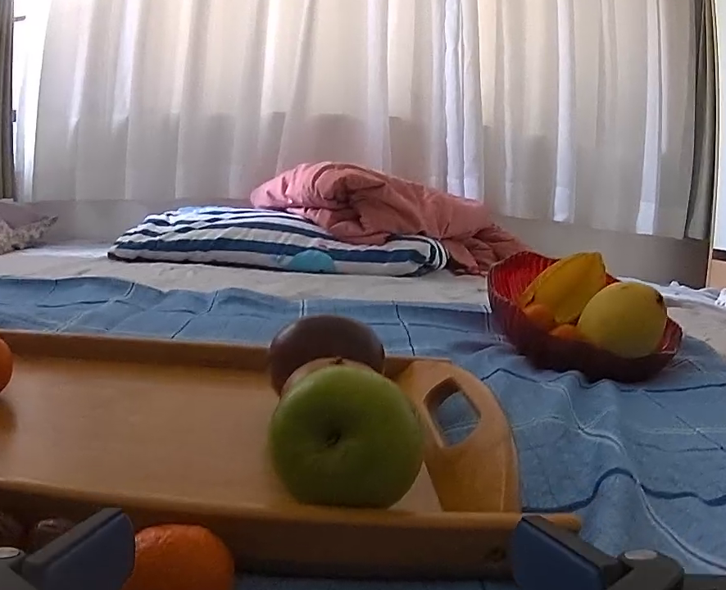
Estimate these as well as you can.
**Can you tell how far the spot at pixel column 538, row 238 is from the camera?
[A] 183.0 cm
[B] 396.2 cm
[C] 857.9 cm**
A

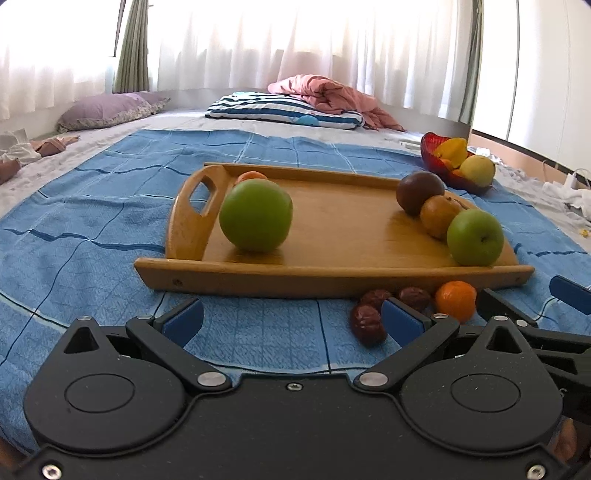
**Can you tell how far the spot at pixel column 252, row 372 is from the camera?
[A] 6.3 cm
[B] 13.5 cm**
B

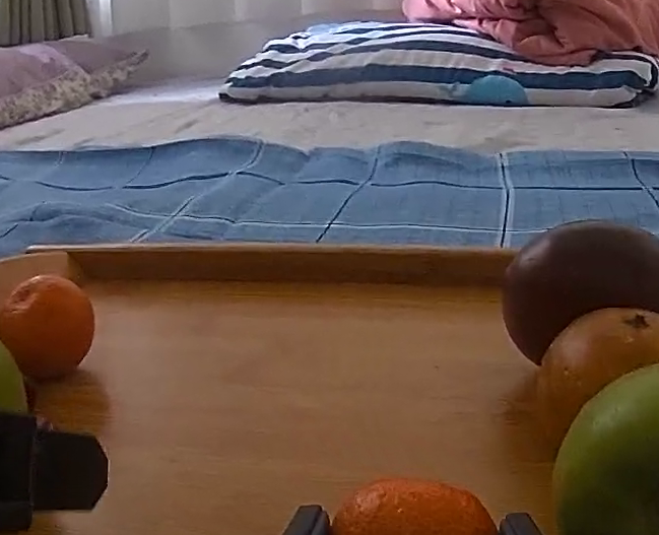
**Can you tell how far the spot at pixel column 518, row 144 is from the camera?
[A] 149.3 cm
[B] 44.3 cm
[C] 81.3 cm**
C

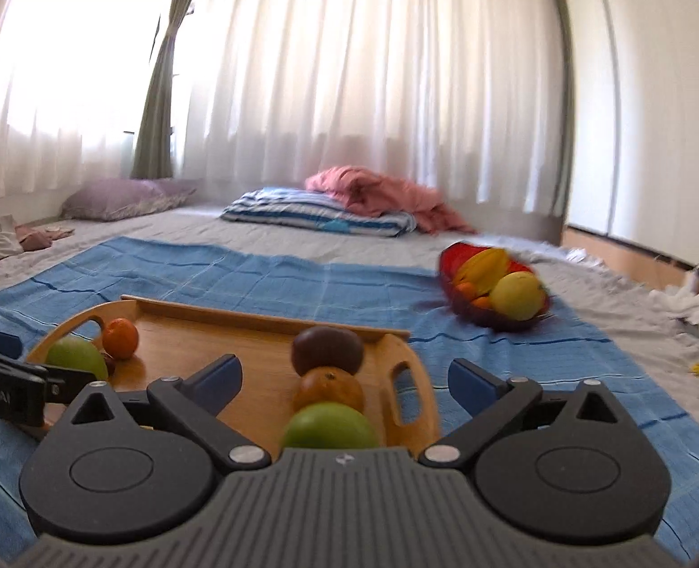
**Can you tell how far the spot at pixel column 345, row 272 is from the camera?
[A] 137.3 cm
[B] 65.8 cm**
B

